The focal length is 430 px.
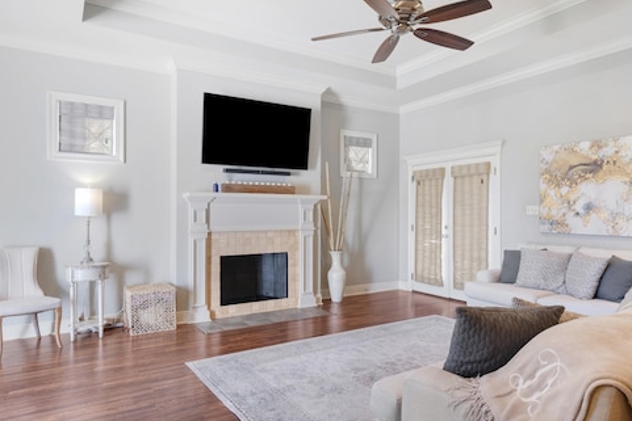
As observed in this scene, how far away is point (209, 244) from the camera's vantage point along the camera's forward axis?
206 inches

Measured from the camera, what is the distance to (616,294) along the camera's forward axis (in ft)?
12.8

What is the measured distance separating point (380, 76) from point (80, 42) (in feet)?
11.6

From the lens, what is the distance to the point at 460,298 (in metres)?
6.14

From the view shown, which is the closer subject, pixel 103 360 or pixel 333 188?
pixel 103 360

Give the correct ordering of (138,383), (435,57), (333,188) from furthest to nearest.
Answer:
(333,188) → (435,57) → (138,383)

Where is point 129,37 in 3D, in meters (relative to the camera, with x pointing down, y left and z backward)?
(-1.74, 1.87, -4.47)

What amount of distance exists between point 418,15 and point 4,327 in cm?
480

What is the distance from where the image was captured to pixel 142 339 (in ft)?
14.5

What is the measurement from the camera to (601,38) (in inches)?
164

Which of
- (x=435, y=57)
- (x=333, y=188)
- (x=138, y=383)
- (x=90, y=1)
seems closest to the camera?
(x=138, y=383)

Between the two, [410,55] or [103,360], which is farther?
[410,55]

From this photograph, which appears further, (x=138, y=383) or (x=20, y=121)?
(x=20, y=121)

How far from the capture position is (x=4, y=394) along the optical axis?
3.05 metres

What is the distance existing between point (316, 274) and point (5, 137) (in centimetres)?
389

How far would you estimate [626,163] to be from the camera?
4404 millimetres

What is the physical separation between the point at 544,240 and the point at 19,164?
5.95 metres

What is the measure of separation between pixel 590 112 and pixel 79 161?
5.70 m

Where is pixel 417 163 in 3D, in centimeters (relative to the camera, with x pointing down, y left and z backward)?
(-76, -164, -692)

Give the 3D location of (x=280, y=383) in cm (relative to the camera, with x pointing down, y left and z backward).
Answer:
(130, 26, -319)

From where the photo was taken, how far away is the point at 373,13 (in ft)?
14.1

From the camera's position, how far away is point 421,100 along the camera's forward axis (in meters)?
6.64

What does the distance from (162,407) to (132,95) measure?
3.63m
